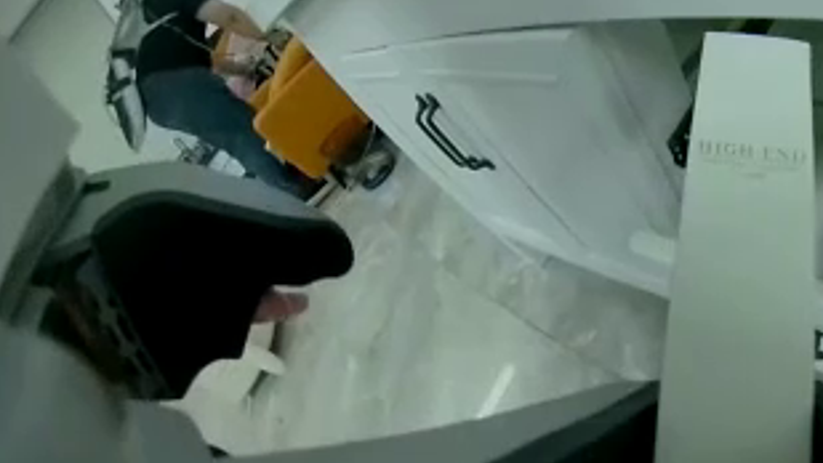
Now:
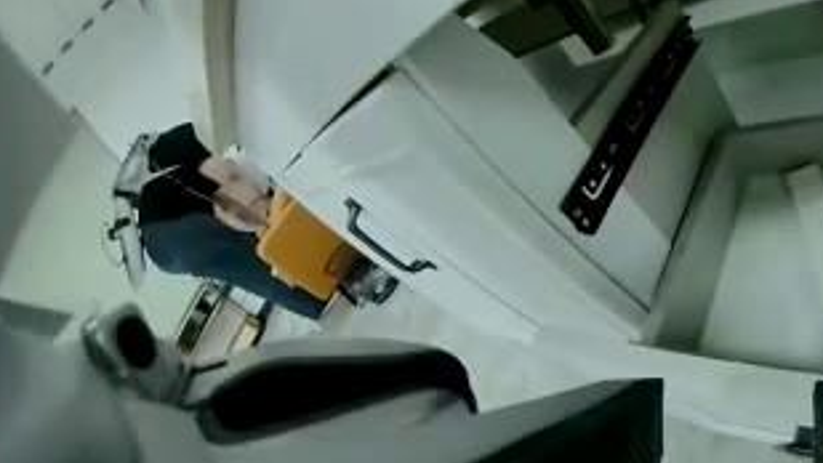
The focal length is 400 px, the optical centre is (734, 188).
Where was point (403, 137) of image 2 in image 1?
[569, 69]
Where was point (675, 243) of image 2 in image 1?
hidden
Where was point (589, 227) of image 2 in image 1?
[682, 161]
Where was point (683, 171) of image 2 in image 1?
hidden
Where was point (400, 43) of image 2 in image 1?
[632, 15]
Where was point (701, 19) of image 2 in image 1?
out of view
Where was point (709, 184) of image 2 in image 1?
hidden
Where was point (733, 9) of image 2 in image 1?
out of view
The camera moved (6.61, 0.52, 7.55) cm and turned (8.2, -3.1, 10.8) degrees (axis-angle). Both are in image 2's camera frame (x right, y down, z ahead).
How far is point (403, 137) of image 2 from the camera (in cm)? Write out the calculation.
In image 1: (569, 69)
Lens distortion: too large to triangulate
Depth: about 16.3 cm
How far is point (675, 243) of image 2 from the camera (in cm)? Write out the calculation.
In image 1: hidden, so can't triangulate
Depth: about 32.7 cm
